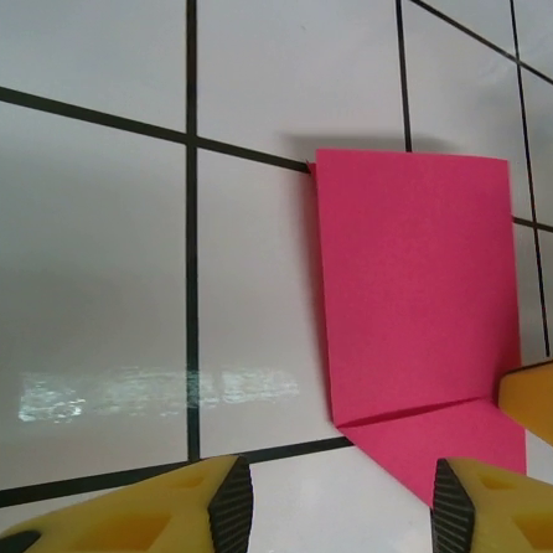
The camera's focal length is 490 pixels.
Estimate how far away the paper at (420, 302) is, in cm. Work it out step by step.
Actual span ~ 13.3 cm
Opposite edges: (411, 154), (432, 489)
Span in the image = sqrt((432 - 411)**2 + (489 - 154)**2) = 336 px
Distance from the camera = focal length * actual span / span in the image = 490 * 13.3 / 336 = 19.4 cm
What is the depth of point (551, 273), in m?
0.280
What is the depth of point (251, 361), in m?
0.157
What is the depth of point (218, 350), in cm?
15.1
